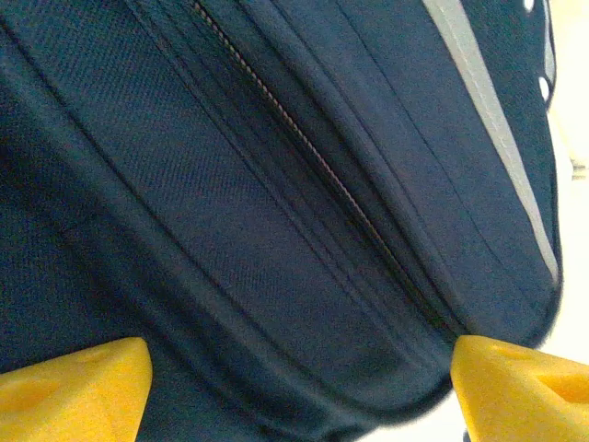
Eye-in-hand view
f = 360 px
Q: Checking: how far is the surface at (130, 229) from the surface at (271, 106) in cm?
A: about 4.4 cm
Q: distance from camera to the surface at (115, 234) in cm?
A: about 8.2 cm
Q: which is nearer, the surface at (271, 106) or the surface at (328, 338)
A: the surface at (271, 106)
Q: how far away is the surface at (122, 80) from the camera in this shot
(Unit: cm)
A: about 7.5 cm
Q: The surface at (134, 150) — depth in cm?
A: about 7.7 cm
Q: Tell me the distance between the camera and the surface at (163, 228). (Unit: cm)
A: about 8.3 cm
